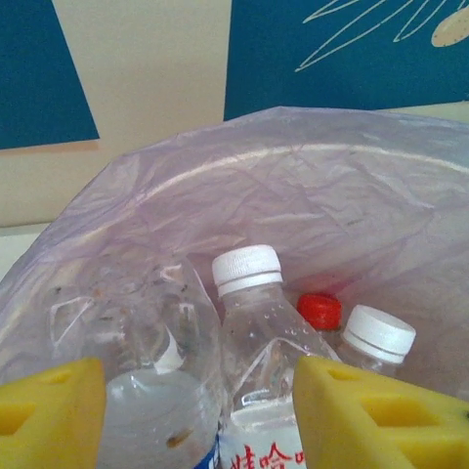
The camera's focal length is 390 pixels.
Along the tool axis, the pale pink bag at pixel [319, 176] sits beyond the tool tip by 9.3 cm.
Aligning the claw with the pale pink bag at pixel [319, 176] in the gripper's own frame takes 5.3 cm right and 2.2 cm up.
